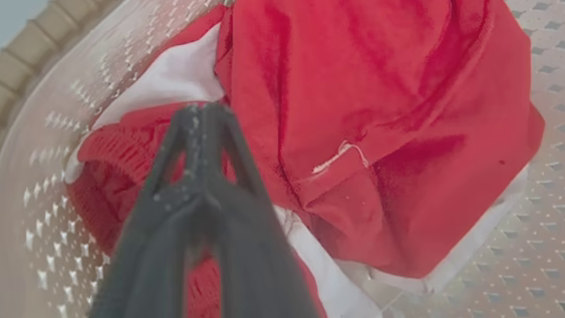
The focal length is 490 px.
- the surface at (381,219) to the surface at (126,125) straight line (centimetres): 13.2
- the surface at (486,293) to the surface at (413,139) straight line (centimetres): 9.8
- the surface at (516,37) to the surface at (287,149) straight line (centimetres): 14.1
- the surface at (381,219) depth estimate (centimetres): 25.8
